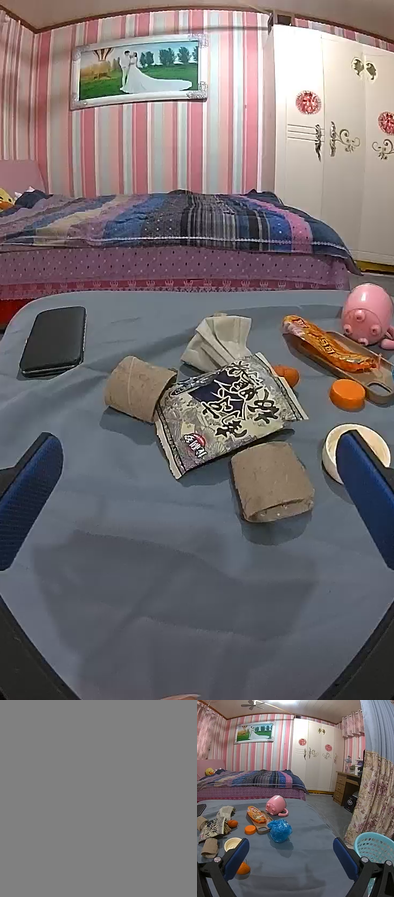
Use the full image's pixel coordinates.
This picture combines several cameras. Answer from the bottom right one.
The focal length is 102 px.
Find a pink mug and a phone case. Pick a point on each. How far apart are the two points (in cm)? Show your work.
Pink mug: pixel (275, 805), depth ≈ 42.0 cm
Phone case: pixel (262, 827), depth ≈ 34.8 cm
Difference across the image ≈ 8.9 cm
Depth difference = 42.0 − 34.8 = 7.2 cm
Distance = √(difference across the image² + depth difference²) = √(8.9² + 7.2²) = 11.4 cm
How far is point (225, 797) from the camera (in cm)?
123.6
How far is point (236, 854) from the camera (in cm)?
7.5
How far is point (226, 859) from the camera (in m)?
0.064
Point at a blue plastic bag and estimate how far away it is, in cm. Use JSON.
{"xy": [279, 830], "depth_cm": 27.3}
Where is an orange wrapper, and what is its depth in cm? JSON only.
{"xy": [256, 817], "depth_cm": 38.8}
